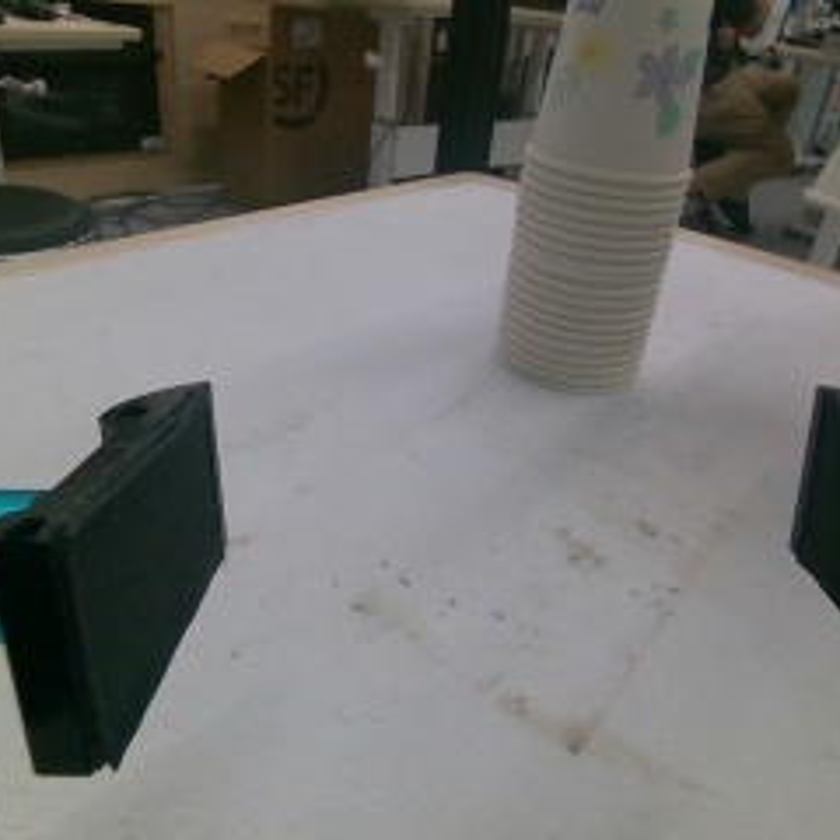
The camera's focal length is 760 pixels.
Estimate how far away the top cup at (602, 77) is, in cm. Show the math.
Actual span ~ 5.8 cm
Edge pixels: (551, 69), (696, 92)
Span in the image = sqrt((696 - 551)**2 + (92 - 69)**2) = 147 px
Distance from the camera = focal length * actual span / span in the image = 760 * 5.8 / 147 = 30.0 cm
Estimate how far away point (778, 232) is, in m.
3.46
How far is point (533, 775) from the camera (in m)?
0.17
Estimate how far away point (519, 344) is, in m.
0.35
